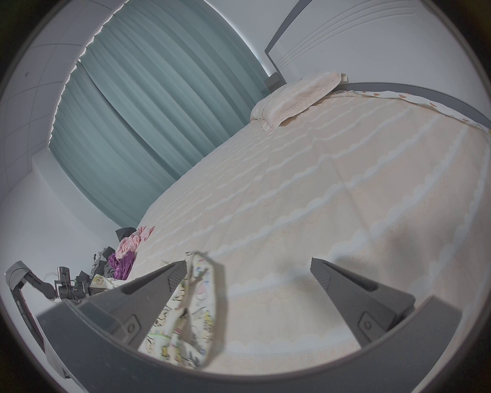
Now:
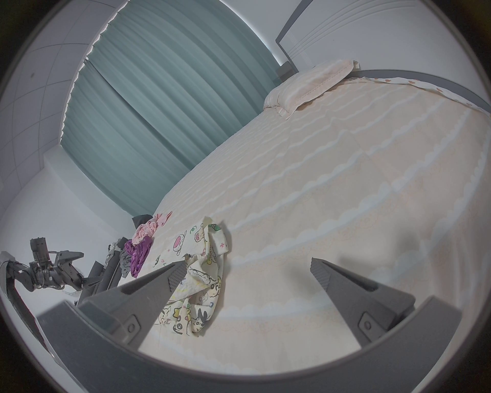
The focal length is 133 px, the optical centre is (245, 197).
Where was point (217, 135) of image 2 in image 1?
[204, 146]
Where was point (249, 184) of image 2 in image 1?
[225, 208]
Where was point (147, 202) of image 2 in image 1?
[133, 211]
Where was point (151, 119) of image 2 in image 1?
[138, 128]
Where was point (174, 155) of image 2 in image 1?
[160, 164]
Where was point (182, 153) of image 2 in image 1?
[169, 163]
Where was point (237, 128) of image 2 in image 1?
[224, 139]
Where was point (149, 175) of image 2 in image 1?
[135, 184]
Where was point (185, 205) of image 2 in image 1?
[167, 222]
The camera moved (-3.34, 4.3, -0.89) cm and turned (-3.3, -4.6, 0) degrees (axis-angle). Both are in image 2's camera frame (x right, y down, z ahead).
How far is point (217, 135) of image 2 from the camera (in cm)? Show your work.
Match in image 1: (204, 146)
Lens distortion: small
Without the rotation = (204, 146) rotated by (3.3, 4.6, 0) degrees = (215, 138)
Disparity in y = 138 - 135 = 3 px, too small to triangulate
Depth ≈ 142.0 cm
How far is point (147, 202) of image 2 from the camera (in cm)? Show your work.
Match in image 1: (133, 211)
Lens distortion: too large to triangulate
Depth ≈ 195.7 cm
